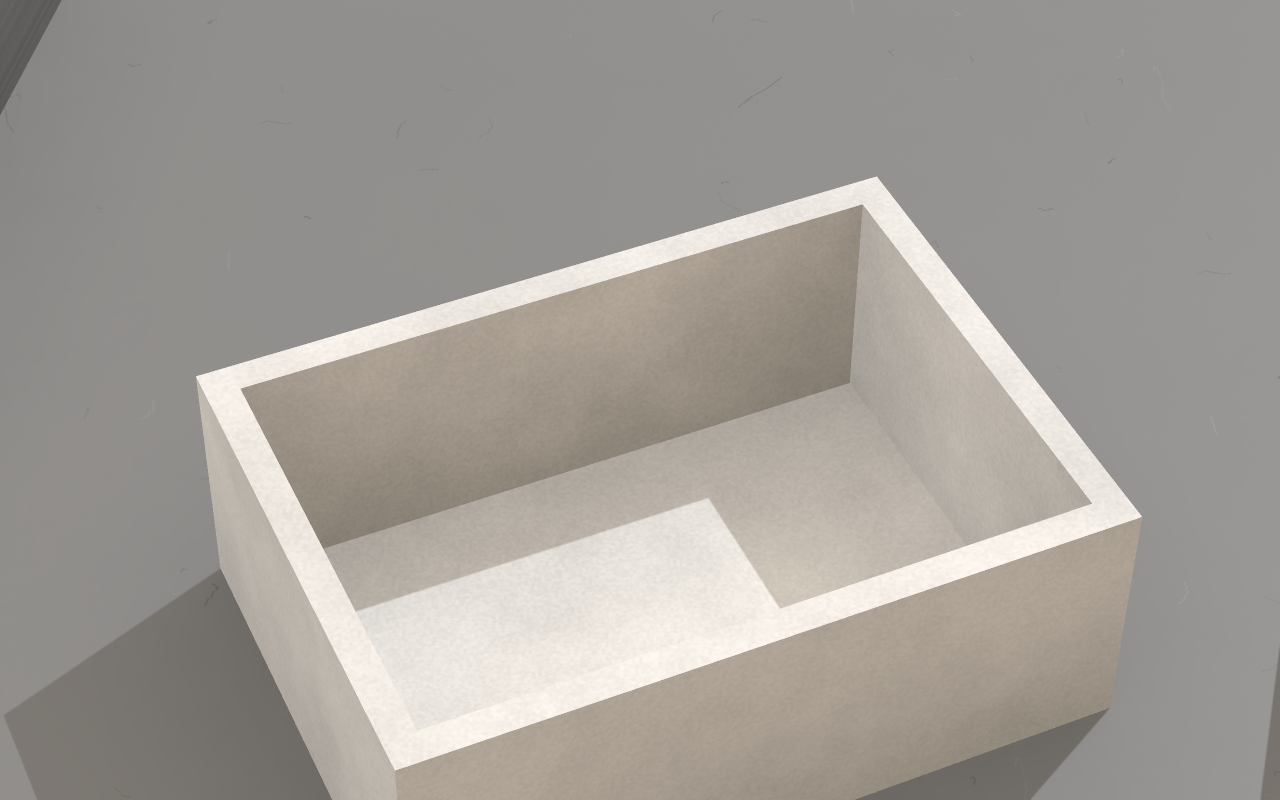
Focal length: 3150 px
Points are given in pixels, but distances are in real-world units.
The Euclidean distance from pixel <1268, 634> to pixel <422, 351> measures 0.149 m.
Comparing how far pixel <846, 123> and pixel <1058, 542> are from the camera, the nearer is pixel <1058, 542>.
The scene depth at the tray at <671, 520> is 0.540 m.
